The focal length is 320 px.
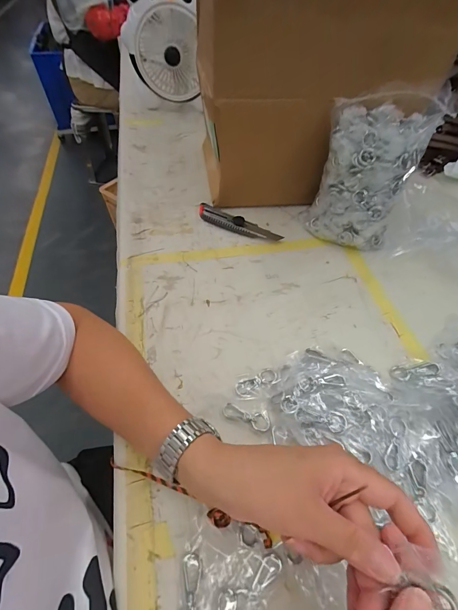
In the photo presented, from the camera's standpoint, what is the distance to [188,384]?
1.308 feet

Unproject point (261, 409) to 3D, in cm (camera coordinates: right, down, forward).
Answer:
(3.9, 12.5, 38.1)

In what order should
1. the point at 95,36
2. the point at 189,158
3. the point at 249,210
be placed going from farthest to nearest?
the point at 95,36
the point at 189,158
the point at 249,210

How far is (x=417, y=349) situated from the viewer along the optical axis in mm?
444

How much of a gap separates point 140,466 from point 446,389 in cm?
37.0

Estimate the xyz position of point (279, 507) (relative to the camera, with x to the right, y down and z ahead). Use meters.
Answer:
(0.036, 0.146, 0.230)

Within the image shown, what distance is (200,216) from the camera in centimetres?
60.3

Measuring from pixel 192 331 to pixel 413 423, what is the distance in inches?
11.46

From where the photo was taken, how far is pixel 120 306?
0.472 metres

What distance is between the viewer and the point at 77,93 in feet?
5.156

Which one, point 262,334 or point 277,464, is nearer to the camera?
point 277,464

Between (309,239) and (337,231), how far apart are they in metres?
0.060

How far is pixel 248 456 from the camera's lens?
0.256m

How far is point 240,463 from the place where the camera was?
0.826ft

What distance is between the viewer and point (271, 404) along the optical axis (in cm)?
38.3

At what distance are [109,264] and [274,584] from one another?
5.073 ft

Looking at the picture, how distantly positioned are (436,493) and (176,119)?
0.981 meters

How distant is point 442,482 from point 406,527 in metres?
0.125

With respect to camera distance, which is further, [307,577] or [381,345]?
[381,345]

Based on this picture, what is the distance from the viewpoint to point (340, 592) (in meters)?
0.277

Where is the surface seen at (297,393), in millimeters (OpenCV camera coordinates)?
(81, 105, 381)

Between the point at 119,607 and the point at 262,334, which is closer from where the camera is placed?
the point at 119,607

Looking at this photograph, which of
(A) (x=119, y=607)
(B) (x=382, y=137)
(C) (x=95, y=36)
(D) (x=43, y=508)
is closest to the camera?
(D) (x=43, y=508)
